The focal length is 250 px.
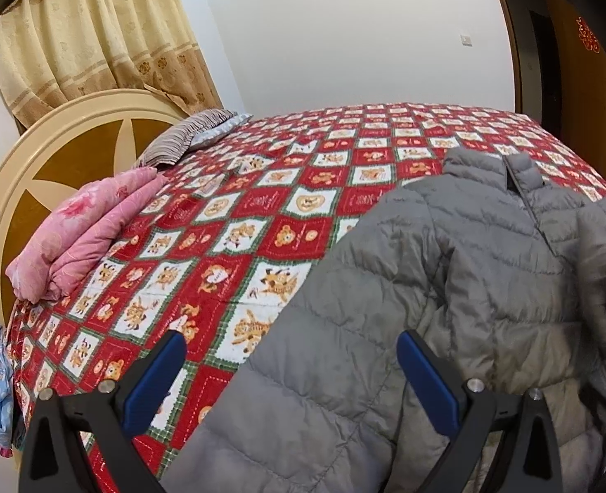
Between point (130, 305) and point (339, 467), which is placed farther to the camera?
point (130, 305)

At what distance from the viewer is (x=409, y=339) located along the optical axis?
9.6 centimetres

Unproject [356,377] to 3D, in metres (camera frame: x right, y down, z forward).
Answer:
(0.043, 0.100, 0.174)

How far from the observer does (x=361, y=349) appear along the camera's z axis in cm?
19.1

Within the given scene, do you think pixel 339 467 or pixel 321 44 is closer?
pixel 339 467

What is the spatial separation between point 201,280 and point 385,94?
208.6cm

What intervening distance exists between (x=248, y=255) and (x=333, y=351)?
0.199 metres

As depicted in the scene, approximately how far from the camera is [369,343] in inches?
7.61

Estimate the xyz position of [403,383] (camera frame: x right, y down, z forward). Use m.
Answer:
(0.077, 0.100, 0.158)

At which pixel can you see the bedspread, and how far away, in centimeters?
(255, 209), 44.3 centimeters

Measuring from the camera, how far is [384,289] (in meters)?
0.225

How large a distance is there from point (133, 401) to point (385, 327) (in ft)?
0.623

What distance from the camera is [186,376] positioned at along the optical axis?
21.2cm

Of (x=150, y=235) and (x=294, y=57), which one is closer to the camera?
(x=150, y=235)

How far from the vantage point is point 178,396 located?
0.194 m

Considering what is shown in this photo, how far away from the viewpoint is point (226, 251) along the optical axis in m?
0.366

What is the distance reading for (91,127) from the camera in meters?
0.772

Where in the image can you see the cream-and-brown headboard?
(27, 176)

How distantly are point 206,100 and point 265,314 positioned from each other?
1747mm
